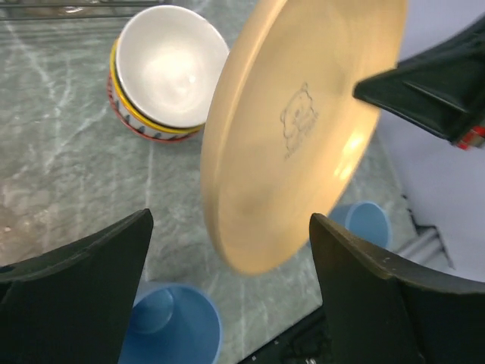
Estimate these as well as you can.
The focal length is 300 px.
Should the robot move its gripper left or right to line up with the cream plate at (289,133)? right
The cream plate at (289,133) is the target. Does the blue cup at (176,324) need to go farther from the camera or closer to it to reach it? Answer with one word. closer
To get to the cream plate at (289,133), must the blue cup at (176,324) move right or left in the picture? right
